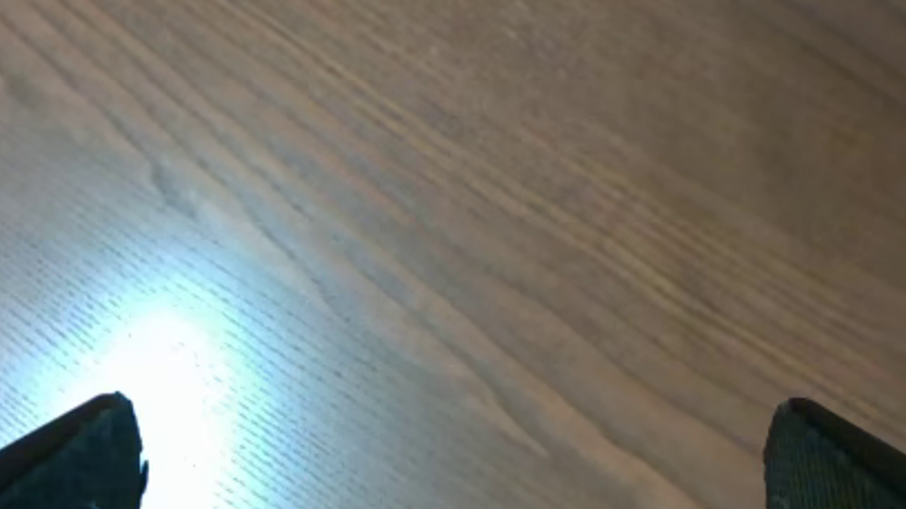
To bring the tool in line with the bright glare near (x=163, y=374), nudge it left.
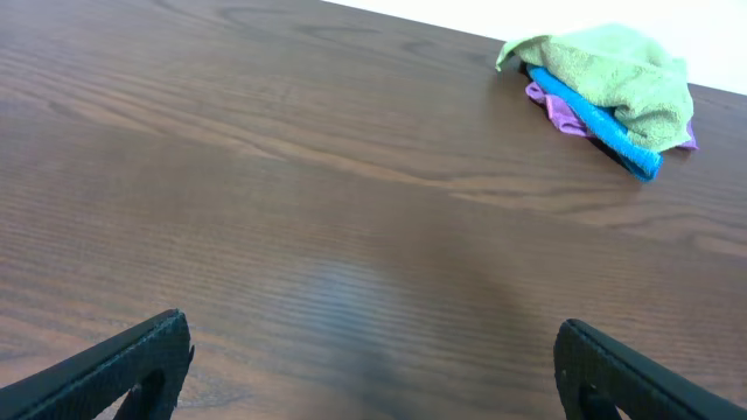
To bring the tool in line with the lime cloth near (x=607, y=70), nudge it right.
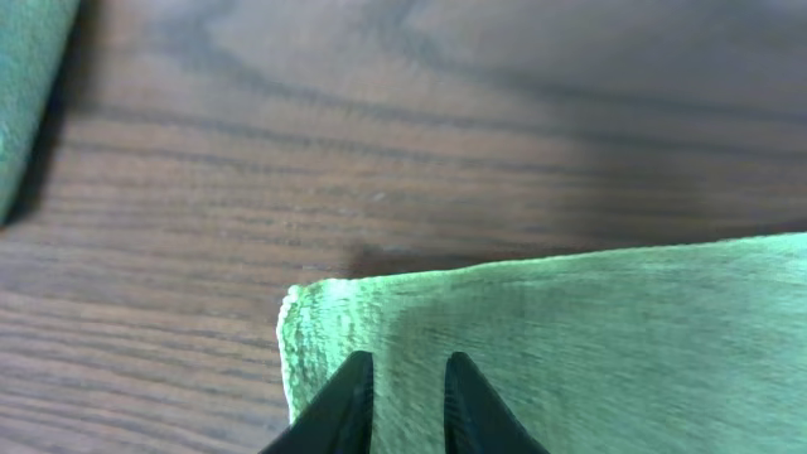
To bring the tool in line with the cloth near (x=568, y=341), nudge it right.
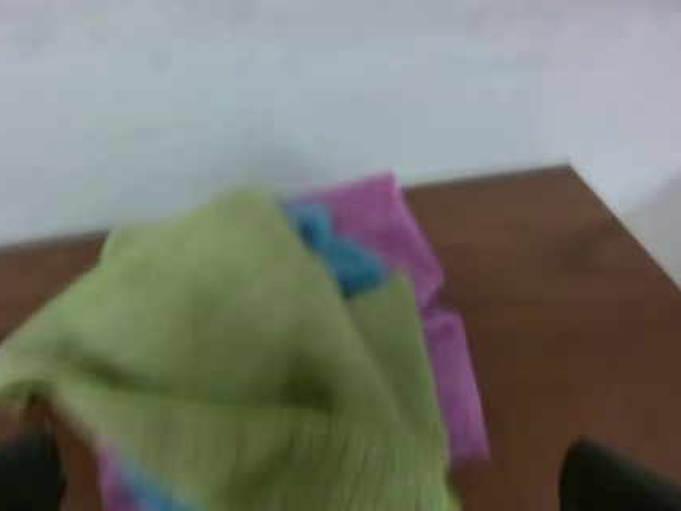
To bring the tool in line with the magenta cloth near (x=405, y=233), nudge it right.
